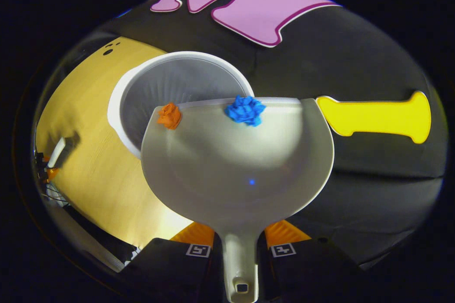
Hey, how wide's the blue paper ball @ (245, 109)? I'd put it at 4.1cm.
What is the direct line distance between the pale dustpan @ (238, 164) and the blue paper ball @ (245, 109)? Looks like 7.1cm.
